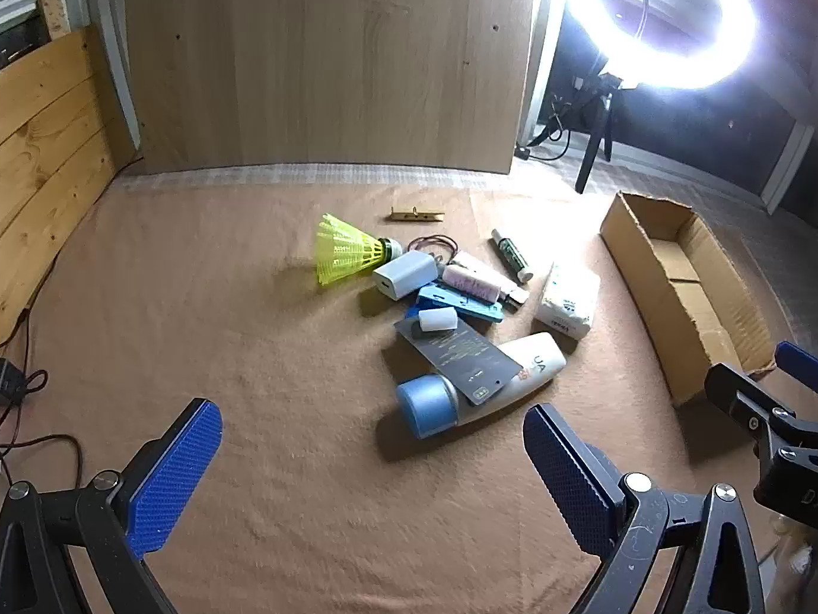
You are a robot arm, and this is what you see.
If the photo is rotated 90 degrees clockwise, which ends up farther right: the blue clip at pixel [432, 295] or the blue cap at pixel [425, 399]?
The blue clip

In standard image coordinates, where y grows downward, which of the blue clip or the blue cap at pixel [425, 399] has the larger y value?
The blue cap

